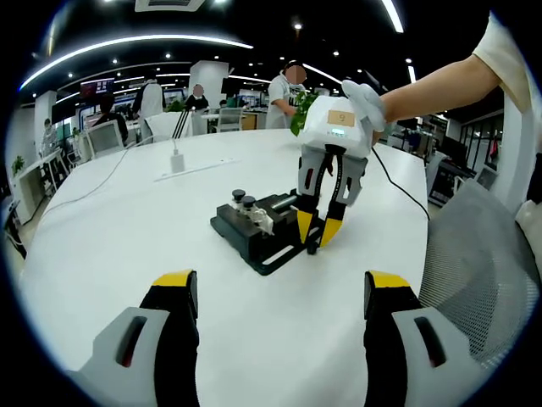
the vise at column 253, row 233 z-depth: 20 cm
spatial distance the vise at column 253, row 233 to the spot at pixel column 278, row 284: 7 cm
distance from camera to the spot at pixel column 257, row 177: 47 cm
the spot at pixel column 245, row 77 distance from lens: 510 cm
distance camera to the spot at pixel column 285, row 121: 154 cm
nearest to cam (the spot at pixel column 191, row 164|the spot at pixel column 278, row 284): the spot at pixel column 278, row 284
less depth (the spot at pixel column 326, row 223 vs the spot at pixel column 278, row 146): the spot at pixel column 326, row 223
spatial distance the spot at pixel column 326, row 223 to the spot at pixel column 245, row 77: 649 cm
